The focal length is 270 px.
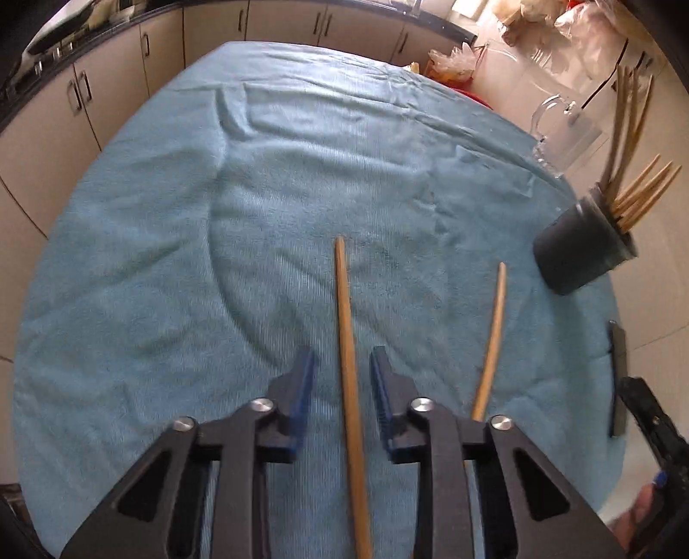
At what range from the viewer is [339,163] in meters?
0.189

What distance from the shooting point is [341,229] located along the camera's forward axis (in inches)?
6.43

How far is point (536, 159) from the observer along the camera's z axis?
0.347 m

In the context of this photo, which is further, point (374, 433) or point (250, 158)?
point (250, 158)

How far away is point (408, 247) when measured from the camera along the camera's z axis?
172mm

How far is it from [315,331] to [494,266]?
0.152 m

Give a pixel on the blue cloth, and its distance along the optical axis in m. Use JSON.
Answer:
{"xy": [215, 215], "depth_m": 0.145}

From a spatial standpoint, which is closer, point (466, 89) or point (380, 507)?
point (380, 507)

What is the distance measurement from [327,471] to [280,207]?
0.153 meters

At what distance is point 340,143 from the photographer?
0.200 metres

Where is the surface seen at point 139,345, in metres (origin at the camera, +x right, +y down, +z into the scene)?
(-0.105, 0.031, 0.105)

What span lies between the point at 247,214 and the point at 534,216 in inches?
12.03

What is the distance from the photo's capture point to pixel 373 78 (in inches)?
11.45

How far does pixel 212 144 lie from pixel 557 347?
341mm

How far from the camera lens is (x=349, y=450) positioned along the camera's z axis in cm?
11.2

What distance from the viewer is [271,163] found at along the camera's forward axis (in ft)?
0.567

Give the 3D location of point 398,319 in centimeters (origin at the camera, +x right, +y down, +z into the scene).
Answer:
(3.2, 1.9, 14.9)

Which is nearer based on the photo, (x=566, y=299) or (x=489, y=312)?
(x=489, y=312)
